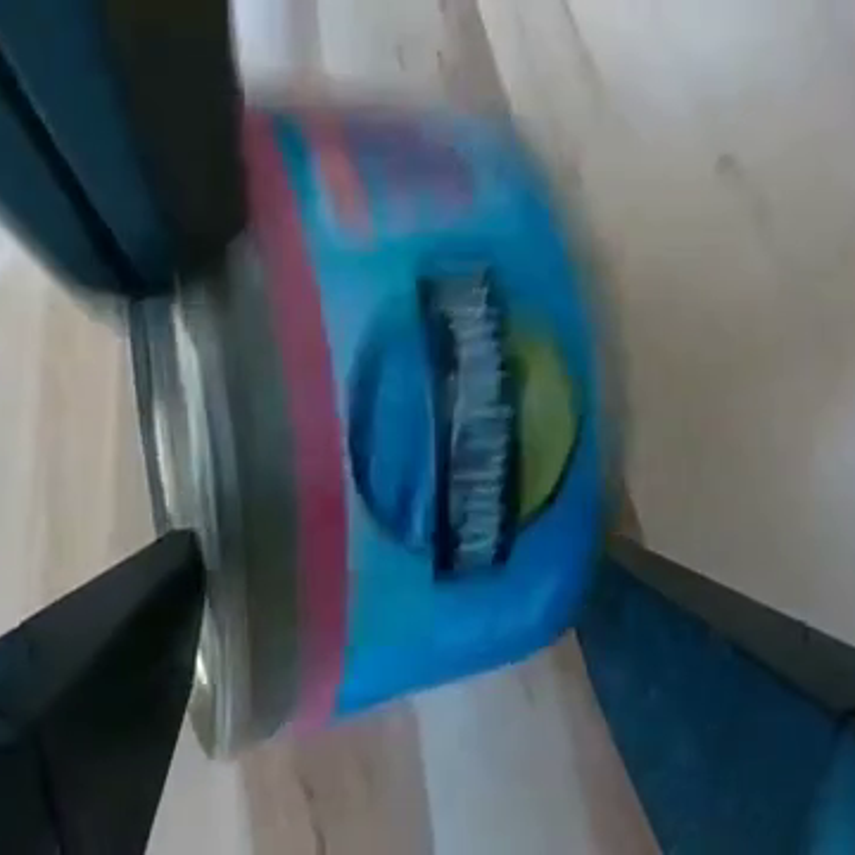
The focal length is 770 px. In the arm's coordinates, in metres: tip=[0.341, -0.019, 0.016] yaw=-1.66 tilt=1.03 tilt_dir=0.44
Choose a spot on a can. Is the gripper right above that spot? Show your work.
Can: at (376, 431)
Where the gripper would land: (396, 569)
Error right in the image ≈ 0.017 m (measured parallel to the ground, though from here the point appears left of the landing spot)
Error up in the image ≈ 0.005 m
Image right, in the arm's axes = (cos(yaw), sin(yaw)) = (cos(-1.66), sin(-1.66)) = (-0.089, -0.996)
Image up, in the arm's axes = (-sin(yaw), cos(yaw)) = (0.996, -0.089)
Move = error right × image right + error up × image up = 0.017 × (-0.089, -0.996) + 0.005 × (0.996, -0.089) = (0.003, -0.017) m
New position = tip + move = (0.341, -0.019) + (0.003, -0.017) = (0.344, -0.036) m
Distance to move = √(0.003² + (-0.017)²) = 0.017 m
Lined up (within 0.02 m)? 0.017 < 0.02, so yes
